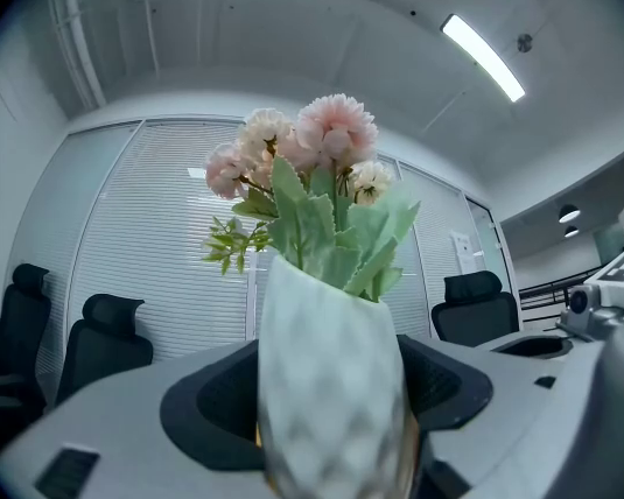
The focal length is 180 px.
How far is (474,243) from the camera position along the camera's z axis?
138.4 centimetres

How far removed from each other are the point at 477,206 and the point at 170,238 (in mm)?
3174

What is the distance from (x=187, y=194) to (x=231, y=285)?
0.556 meters

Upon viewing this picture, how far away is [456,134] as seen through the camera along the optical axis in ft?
6.304

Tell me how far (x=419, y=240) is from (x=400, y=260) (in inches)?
10.70

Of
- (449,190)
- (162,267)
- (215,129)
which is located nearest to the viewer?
(162,267)

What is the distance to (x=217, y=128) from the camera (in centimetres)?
102.5

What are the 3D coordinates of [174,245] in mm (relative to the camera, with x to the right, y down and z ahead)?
(-658, -19, 734)

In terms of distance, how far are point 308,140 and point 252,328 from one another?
0.772 metres

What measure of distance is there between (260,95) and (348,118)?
70.69 inches

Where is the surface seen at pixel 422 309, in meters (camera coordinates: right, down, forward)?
(0.712, 0.393, 0.978)

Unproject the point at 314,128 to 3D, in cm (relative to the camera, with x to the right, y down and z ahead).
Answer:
(0.0, -7.0, 9.0)

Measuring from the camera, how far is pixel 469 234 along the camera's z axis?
140.2 cm

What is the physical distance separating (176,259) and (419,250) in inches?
57.10

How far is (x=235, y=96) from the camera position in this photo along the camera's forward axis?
3.816 feet

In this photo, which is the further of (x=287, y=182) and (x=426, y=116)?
(x=426, y=116)

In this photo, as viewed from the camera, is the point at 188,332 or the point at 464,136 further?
the point at 464,136

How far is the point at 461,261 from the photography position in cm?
121.9

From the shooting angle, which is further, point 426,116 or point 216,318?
point 426,116

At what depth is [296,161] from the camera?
0.095 metres

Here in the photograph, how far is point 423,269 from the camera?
3.534 feet

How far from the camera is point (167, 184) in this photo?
0.809m

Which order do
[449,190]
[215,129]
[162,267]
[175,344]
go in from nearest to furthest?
[175,344] → [162,267] → [215,129] → [449,190]
